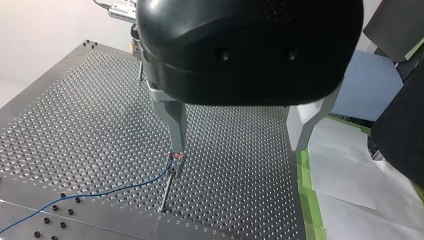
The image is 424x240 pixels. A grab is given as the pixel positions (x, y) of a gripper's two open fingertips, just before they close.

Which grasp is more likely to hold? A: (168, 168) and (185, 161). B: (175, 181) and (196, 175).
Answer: A

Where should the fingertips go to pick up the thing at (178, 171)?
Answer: [[165, 172], [190, 160]]

